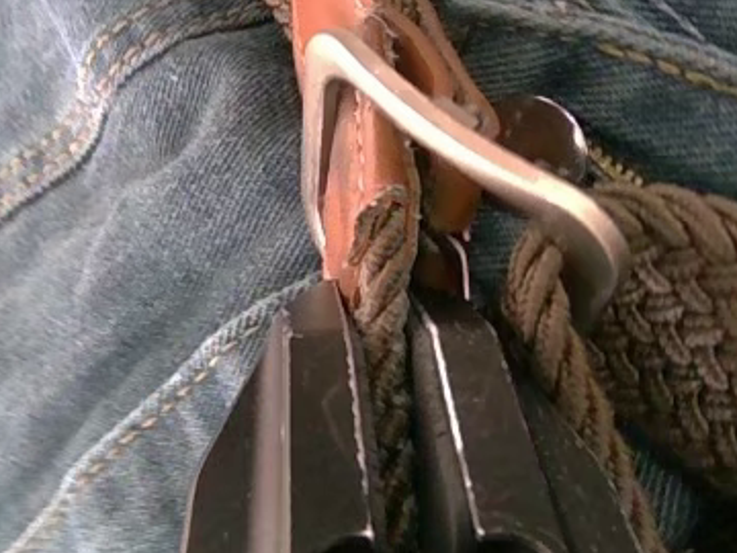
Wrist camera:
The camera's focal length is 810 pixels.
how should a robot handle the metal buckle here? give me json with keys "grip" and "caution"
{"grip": "pinch the metal frame firmly from both sides", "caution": "don't scratch the metal or snag the denim underneath"}

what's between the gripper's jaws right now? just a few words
a brown braided cord

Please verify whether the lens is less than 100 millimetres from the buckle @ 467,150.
Yes.

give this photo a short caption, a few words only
gripper jaws at a braided belt on denim

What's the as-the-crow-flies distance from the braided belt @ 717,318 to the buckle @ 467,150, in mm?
28 millimetres.

